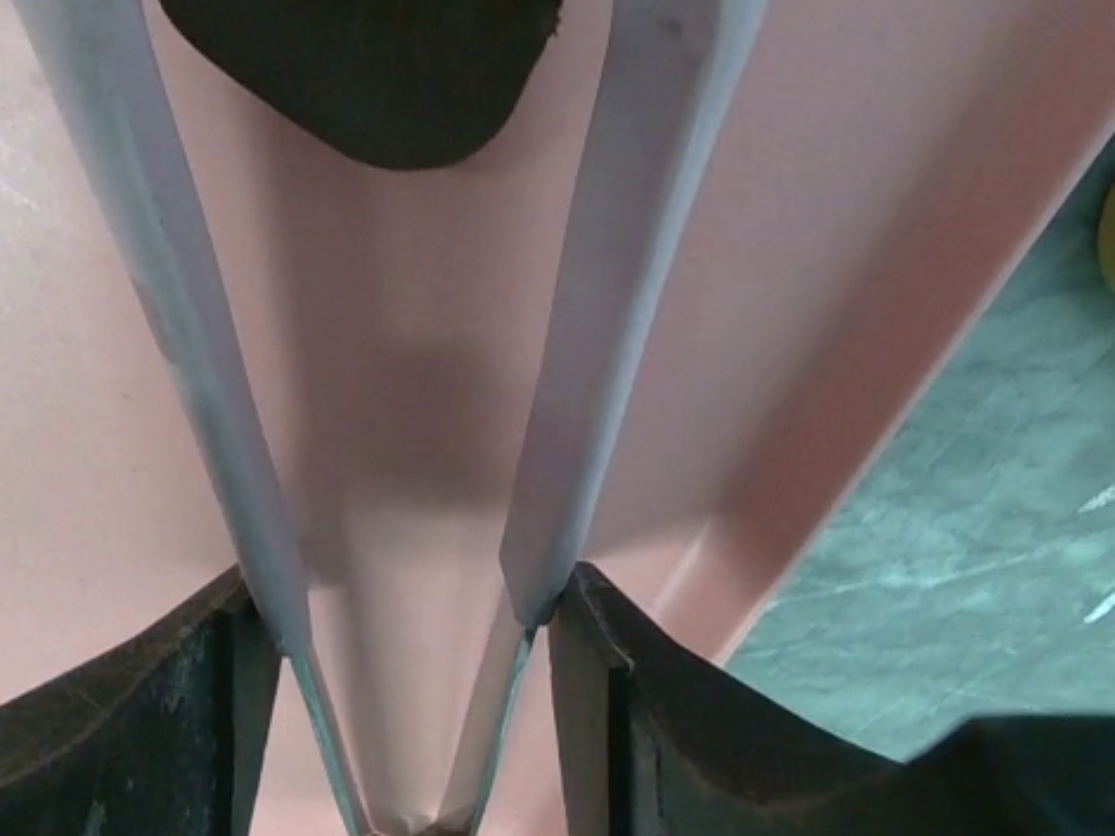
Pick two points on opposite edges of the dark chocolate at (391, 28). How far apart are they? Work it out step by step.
Actual span ≈ 3.6 cm
Edges: (178, 28), (555, 28)
Span in the image = 555 - 178 = 377 px
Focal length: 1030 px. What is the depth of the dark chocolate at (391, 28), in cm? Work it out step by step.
Depth = focal length × actual span / span in the image = 1030 × 3.6 / 377 = 9.8 cm
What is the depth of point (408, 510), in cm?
14.7
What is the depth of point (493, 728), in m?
0.169
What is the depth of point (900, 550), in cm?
17.3
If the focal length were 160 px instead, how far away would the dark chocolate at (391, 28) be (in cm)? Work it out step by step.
Depth = focal length × actual span / span in the image = 160 × 3.6 / 377 = 1.5 cm
